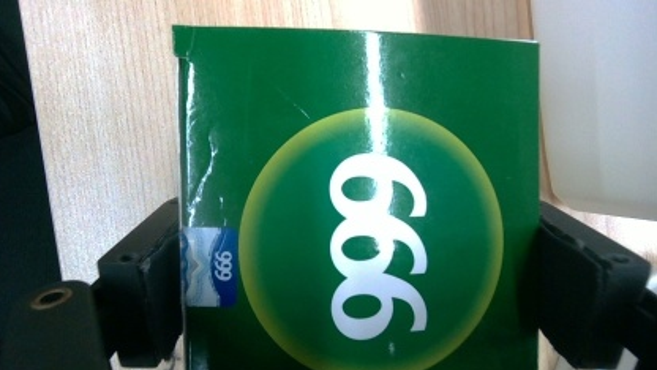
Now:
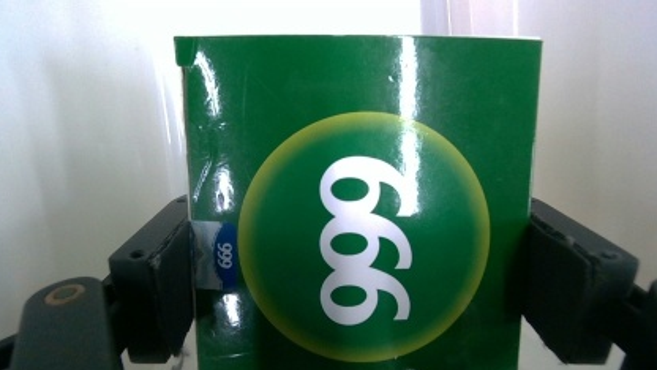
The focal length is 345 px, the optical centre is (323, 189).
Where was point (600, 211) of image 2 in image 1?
out of view
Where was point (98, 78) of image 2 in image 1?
out of view
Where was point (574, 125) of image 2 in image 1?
out of view
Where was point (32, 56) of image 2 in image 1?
out of view
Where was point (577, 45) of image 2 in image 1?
out of view
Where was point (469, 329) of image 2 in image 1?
moved
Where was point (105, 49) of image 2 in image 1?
out of view
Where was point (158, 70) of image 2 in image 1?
out of view
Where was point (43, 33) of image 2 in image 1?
out of view
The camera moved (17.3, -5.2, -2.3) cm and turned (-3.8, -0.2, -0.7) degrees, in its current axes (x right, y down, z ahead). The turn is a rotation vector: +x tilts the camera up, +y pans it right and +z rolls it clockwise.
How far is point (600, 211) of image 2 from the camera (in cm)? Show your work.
In image 1: out of view, so can't triangulate
Depth by eye ≈ 20.7 cm
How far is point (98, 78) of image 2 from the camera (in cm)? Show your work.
In image 1: out of view, so can't triangulate
Depth by eye ≈ 16.5 cm
